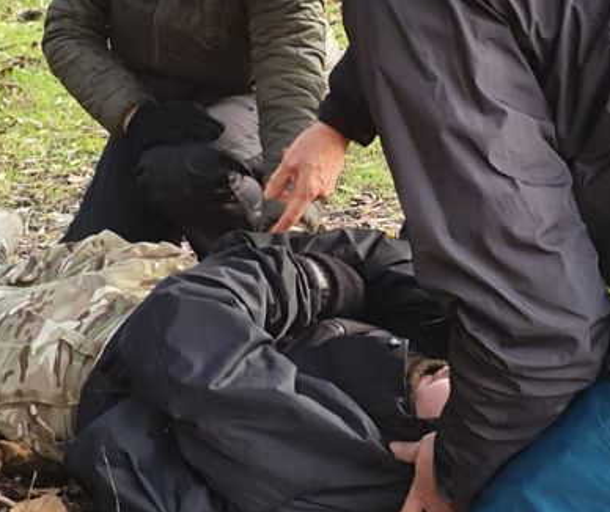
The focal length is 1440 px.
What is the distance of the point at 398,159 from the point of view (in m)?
2.13

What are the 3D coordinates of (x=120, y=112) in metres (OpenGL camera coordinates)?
(-0.54, 0.42, -4.24)

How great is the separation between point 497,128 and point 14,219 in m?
2.63

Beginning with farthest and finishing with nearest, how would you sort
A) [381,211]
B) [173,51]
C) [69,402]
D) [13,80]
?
[13,80] → [381,211] → [173,51] → [69,402]

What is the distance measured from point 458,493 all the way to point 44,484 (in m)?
1.16

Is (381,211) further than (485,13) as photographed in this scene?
Yes

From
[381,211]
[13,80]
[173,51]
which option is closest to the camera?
[173,51]

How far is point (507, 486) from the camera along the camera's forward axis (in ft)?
7.82

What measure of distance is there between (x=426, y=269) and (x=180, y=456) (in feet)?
3.00

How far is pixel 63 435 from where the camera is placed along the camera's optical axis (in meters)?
3.22

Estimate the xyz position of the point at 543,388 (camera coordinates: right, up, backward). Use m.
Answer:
(0.36, -0.20, -2.22)

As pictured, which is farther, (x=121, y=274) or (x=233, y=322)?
(x=121, y=274)

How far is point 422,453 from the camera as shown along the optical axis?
8.30ft

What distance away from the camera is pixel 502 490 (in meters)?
2.39

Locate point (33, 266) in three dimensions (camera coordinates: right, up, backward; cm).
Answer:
(-72, -3, -387)

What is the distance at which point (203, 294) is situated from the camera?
9.56 feet

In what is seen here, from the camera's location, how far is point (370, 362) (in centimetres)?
304

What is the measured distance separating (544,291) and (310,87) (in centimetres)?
194

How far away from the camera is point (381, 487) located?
8.90 ft

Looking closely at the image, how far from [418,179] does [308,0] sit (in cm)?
195

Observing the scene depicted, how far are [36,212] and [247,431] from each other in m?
3.19

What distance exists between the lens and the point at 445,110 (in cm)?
207

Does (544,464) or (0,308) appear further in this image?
(0,308)
